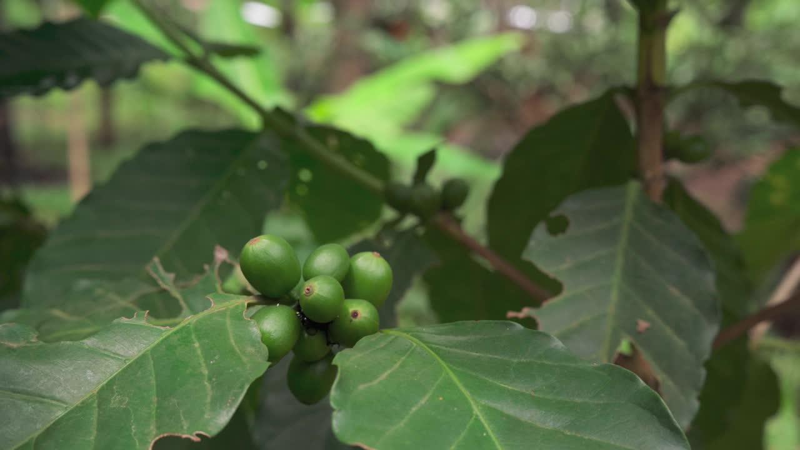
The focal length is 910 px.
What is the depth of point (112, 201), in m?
0.33
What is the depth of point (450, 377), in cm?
20.5
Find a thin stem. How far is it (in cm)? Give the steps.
Position in the image: (490, 257)
Edges: (436, 215), (546, 299)
Span in pixels = sqrt((546 - 436)**2 + (299 - 215)**2) = 138 px
Real span ~ 4.8 cm
Distance = focal length * real span / span in pixels = 910 * 4.8 / 138 = 31.7 cm
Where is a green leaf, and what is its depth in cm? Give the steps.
Position in the image: (491, 393)
Edges: (337, 379), (669, 412)
Span in pixels = sqrt((669 - 337)**2 + (412 - 379)**2) = 334 px
Real span ~ 7.4 cm
Distance = focal length * real span / span in pixels = 910 * 7.4 / 334 = 20.2 cm
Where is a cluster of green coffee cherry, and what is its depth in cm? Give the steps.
Position in the image: (314, 305)
Edges: (311, 252), (320, 398)
Span in pixels = sqrt((320 - 311)**2 + (398 - 252)**2) = 146 px
Real span ~ 3.6 cm
Distance = focal length * real span / span in pixels = 910 * 3.6 / 146 = 22.4 cm
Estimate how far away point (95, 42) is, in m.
0.35
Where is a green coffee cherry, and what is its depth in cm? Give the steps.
Position in the image: (270, 265)
Edges: (250, 239), (289, 290)
Span in pixels = sqrt((289 - 250)**2 + (290 - 239)**2) = 64 px
Real span ~ 1.6 cm
Distance = focal length * real span / span in pixels = 910 * 1.6 / 64 = 22.8 cm
